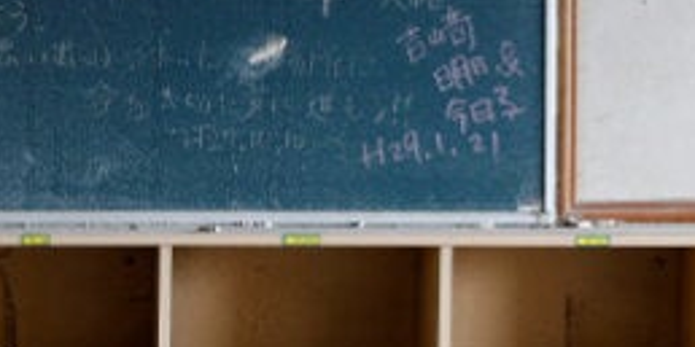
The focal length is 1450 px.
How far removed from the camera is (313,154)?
376 cm

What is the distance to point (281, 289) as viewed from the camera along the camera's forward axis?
385 centimetres

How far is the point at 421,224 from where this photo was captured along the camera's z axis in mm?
3793

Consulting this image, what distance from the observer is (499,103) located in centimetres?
382

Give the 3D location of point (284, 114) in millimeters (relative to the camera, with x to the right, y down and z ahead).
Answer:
(-164, -153, 3746)

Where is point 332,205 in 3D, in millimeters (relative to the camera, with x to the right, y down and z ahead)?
(-40, 83, 3763)

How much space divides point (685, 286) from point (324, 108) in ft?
3.50

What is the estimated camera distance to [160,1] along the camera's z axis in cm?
369

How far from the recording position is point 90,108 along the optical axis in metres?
3.68

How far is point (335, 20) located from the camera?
3754mm

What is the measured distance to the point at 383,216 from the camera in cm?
378

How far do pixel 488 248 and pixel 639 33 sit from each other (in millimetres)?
685

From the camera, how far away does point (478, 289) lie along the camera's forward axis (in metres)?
3.92

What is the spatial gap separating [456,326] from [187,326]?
72cm

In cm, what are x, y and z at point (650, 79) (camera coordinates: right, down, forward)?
(78, -25, 388)

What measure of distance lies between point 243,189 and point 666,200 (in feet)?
3.61

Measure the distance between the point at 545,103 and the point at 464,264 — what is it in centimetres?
48

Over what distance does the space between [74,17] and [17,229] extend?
0.57 meters
